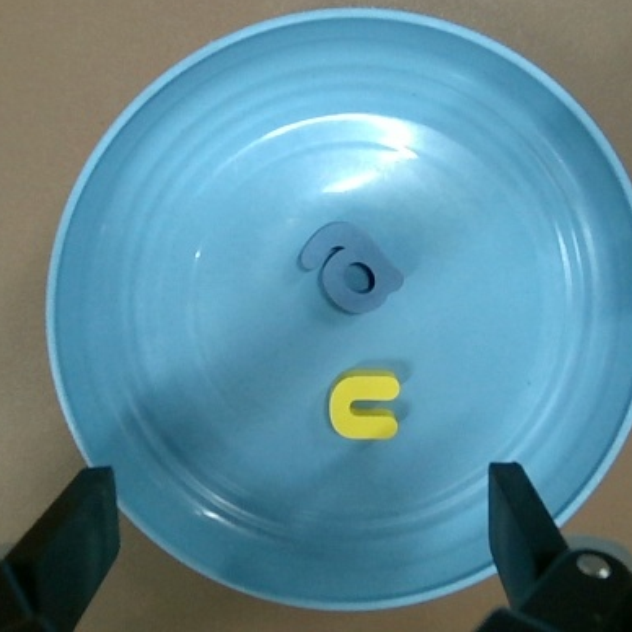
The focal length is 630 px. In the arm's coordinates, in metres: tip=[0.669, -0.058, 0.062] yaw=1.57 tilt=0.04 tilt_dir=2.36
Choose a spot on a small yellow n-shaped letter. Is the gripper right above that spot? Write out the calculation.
Small yellow n-shaped letter: at (362, 383)
Where the gripper would land: (309, 395)
Offset right in the image ≈ 0.018 m
Offset up in the image ≈ 0.006 m
Image right, in the arm's axes = (cos(yaw), sin(yaw)) = (cos(1.57), sin(1.57)) = (0.001, 1.000)
Image up, in the arm's axes = (-sin(yaw), cos(yaw)) = (-1.000, 0.001)
Move = offset right × image right + offset up × image up = 0.018 × (0.001, 1.000) + 0.006 × (-1.000, 0.001) = (-0.006, 0.018) m
New position = tip + move = (0.669, -0.058) + (-0.006, 0.018) = (0.663, -0.040) m
Length of the move = √((-0.006)² + 0.018²) = 0.019 m
Lined up (within 0.02 m)? 0.019 < 0.02, so yes
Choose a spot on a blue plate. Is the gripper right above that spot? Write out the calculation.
Blue plate: at (202, 347)
Where the gripper would land: (309, 395)
Offset right in the image ≈ -0.037 m
Offset up in the image ≈ 0.018 m
Image right, in the arm's axes = (cos(yaw), sin(yaw)) = (cos(1.57), sin(1.57)) = (0.001, 1.000)
Image up, in the arm's axes = (-sin(yaw), cos(yaw)) = (-1.000, 0.001)
Move = offset right × image right + offset up × image up = -0.037 × (0.001, 1.000) + 0.018 × (-1.000, 0.001) = (-0.018, -0.037) m
New position = tip + move = (0.669, -0.058) + (-0.018, -0.037) = (0.651, -0.095) m
Length of the move = √((-0.018)² + (-0.037)²) = 0.041 m
Lined up (within 0.02 m)? 0.041 ≥ 0.02, so no
